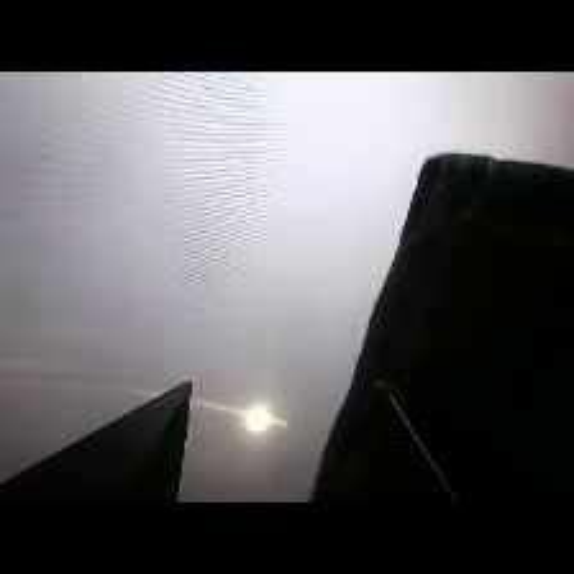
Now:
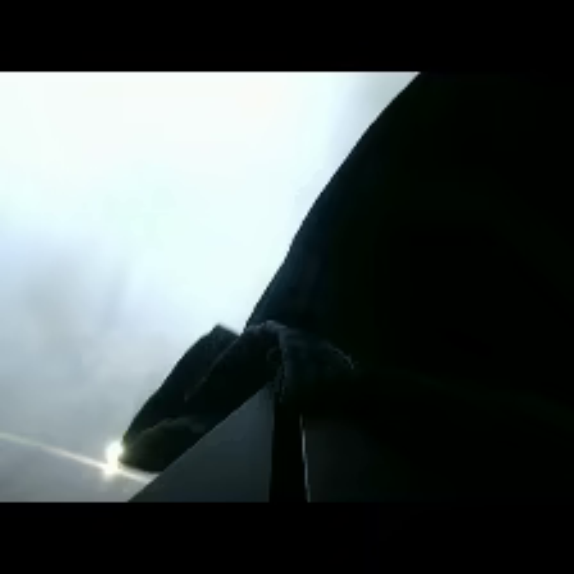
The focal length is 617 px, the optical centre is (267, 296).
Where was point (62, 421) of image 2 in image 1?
out of view
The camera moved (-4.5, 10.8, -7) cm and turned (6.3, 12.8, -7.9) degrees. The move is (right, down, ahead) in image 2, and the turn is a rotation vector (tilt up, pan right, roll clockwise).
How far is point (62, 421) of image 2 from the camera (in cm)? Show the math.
In image 1: out of view, so can't triangulate
Depth by eye ≈ 33.1 cm
